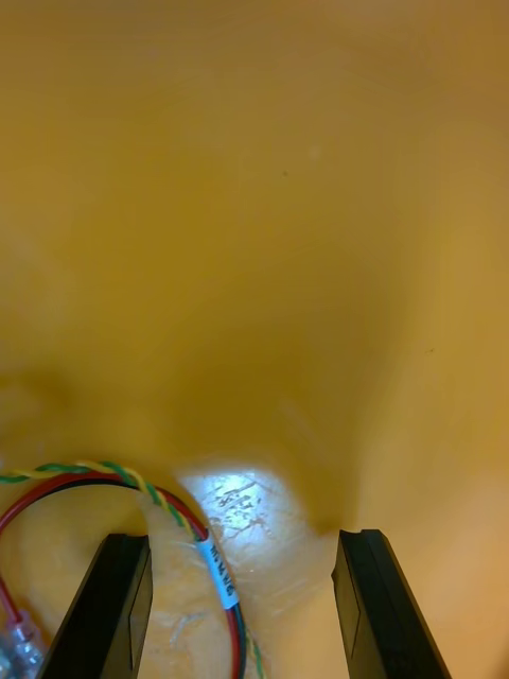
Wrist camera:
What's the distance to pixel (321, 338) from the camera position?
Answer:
9.7 centimeters
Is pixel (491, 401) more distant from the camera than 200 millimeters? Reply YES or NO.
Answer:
NO
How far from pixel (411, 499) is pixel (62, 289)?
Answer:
10.3 centimeters
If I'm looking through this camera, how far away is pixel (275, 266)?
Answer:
9.2 centimeters
